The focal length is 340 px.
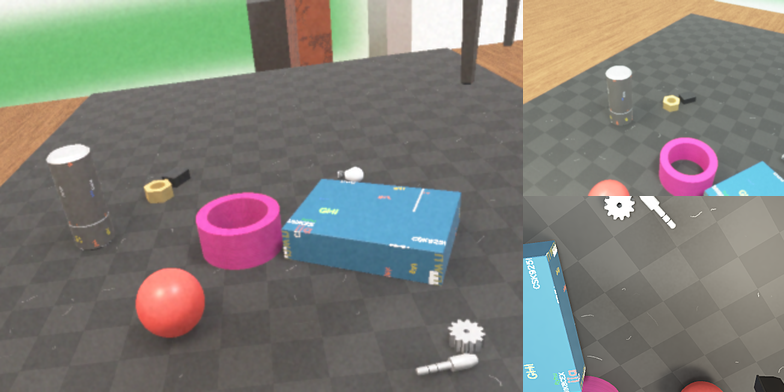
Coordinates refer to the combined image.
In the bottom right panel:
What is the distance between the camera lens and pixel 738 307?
1.352ft

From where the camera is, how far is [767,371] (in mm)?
465

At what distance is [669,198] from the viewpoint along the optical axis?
342mm

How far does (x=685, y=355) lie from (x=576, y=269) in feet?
0.589

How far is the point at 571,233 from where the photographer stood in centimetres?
35.3

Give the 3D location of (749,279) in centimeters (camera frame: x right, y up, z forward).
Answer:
(10.9, 1.6, 39.5)

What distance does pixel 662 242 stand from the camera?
1.198 ft

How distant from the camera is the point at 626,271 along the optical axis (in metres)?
0.380

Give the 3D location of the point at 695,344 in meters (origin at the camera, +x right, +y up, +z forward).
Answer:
(0.053, -0.063, 0.436)

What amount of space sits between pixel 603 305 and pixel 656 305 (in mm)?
63

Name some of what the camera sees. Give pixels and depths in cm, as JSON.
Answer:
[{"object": "gear", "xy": [619, 208], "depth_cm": 32.9}, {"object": "plug", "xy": [654, 206], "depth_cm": 33.3}]

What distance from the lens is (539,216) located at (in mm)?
342

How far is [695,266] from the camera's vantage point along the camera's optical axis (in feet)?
1.254
